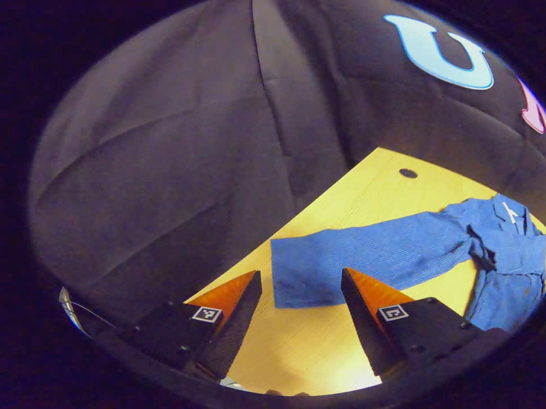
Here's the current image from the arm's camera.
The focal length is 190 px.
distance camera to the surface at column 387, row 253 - 23.1 cm.
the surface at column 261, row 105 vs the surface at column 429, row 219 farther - The surface at column 261, row 105.
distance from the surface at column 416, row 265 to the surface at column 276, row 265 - 22.0 cm.
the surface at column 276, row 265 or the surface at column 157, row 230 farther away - The surface at column 157, row 230.
